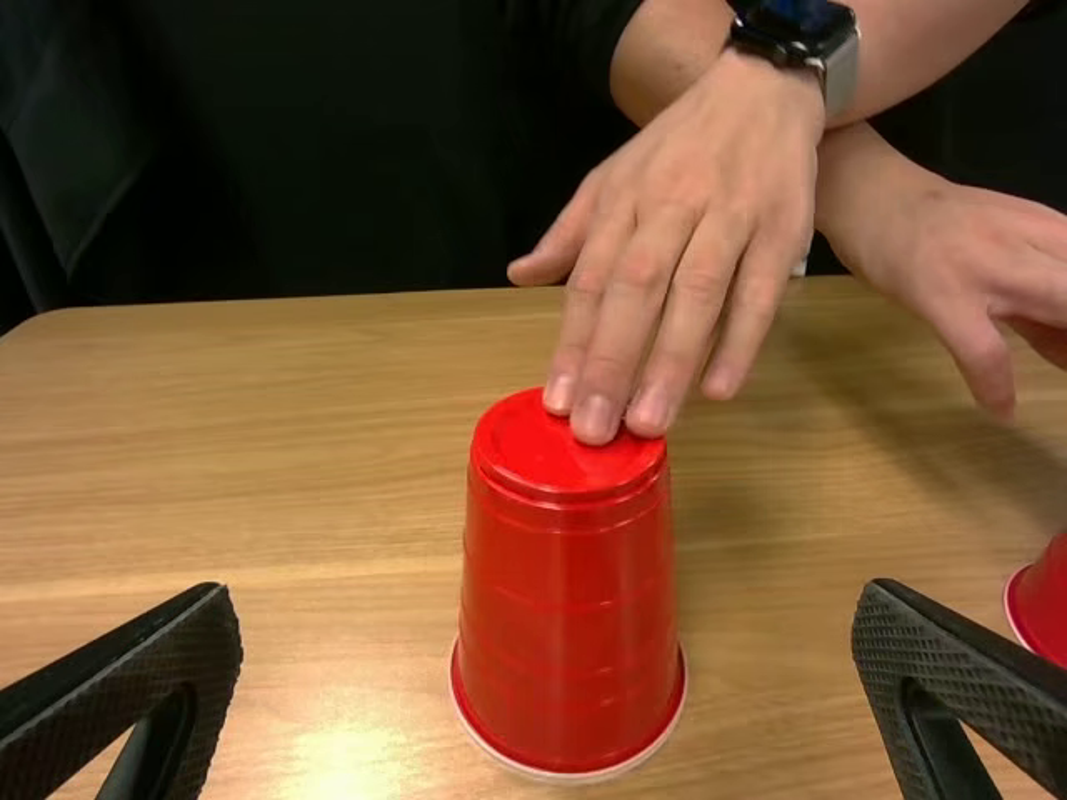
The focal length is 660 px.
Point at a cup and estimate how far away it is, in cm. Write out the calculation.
Location: (569, 665)
Edge pixels: (463, 577), (674, 597)
Span in pixels = sqrt((674 - 463)^2 + (597 - 577)^2) = 212 px
Physical span ≈ 7.1 cm
Depth = focal length * physical span / span in pixels = 660 * 7.1 / 212 = 22.1 cm
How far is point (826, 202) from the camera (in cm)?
32.8
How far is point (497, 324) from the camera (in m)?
0.550
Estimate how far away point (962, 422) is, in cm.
41.5
